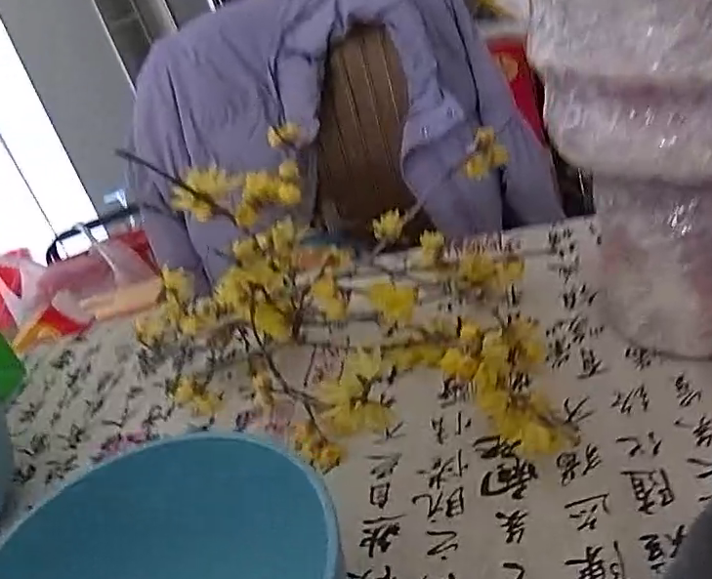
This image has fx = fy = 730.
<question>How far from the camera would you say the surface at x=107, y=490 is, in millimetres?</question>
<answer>258 millimetres</answer>
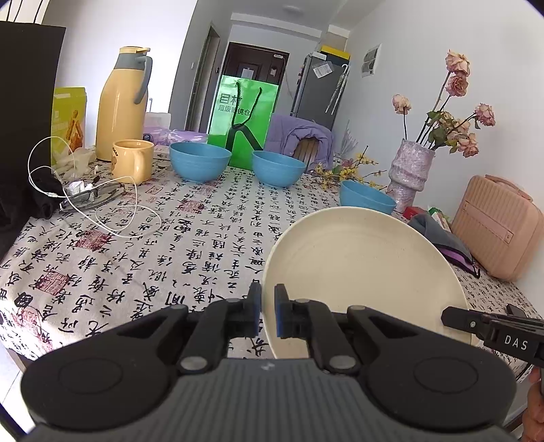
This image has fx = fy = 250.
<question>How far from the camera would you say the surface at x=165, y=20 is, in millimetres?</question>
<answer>1972 millimetres</answer>
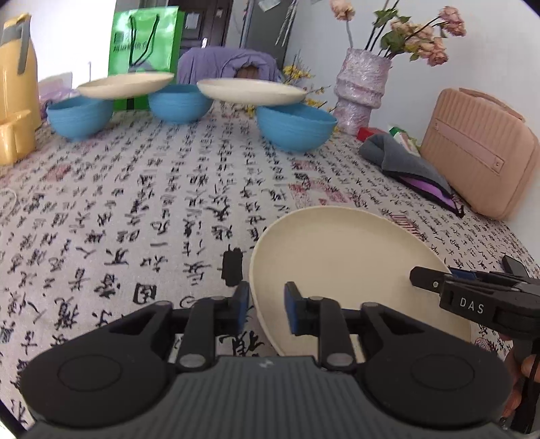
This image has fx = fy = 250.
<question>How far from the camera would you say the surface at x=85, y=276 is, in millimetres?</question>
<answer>157 millimetres</answer>
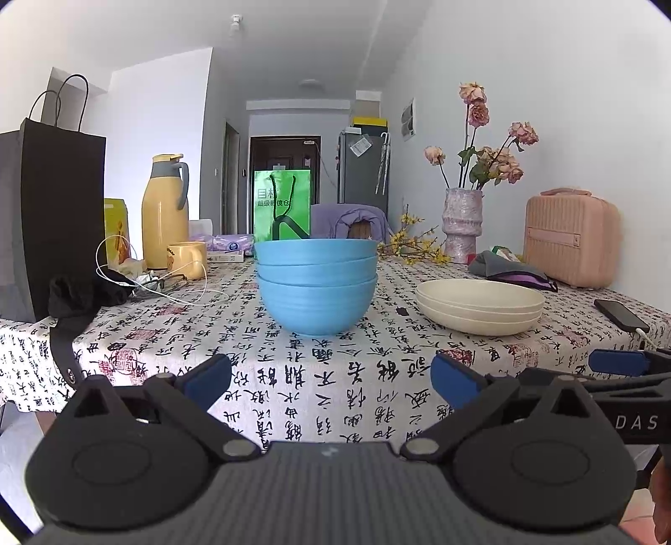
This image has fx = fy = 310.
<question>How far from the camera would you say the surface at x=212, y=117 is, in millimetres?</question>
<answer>2909 millimetres</answer>
